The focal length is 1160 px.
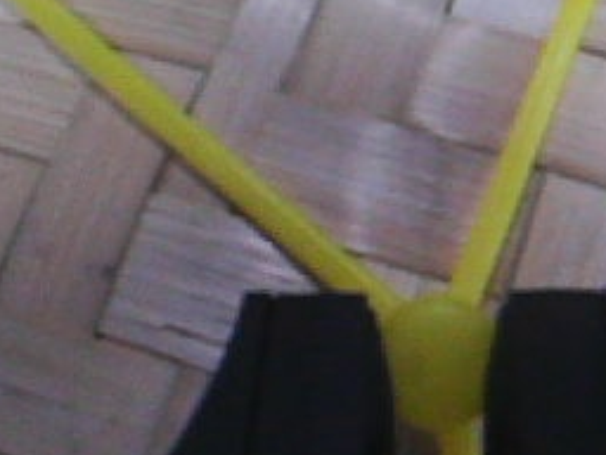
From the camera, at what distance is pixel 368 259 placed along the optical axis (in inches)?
5.49

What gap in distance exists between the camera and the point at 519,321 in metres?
0.111

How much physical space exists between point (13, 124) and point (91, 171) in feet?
0.041

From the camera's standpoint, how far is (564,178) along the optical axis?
0.141 metres

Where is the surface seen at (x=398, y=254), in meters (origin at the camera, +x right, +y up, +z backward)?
(0.011, -0.003, -0.139)

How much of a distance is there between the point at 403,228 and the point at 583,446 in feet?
0.162

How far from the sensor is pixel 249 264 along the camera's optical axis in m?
0.143

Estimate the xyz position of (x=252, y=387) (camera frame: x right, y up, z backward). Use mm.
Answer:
(-4, -13, -100)

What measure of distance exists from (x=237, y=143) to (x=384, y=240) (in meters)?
0.022

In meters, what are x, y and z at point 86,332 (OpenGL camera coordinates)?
(-0.025, -0.012, -0.145)

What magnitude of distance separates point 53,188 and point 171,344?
0.082ft

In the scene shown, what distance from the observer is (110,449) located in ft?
0.465

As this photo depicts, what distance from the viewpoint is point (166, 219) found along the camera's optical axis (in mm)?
146

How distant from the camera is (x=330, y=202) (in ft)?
0.465

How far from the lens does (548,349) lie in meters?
0.106

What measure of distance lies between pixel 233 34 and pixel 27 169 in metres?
0.030

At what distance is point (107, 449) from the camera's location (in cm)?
14.2
